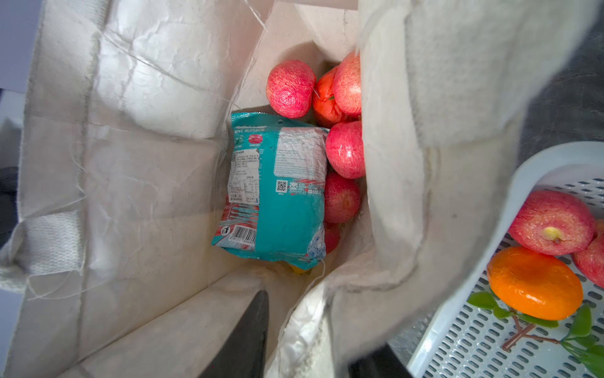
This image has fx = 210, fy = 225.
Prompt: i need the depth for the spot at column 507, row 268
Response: 20.9 centimeters

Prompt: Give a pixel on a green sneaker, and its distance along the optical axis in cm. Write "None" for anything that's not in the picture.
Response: None

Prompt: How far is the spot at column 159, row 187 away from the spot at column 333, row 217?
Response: 17.7 centimeters

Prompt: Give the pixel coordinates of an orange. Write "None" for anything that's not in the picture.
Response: column 536, row 284

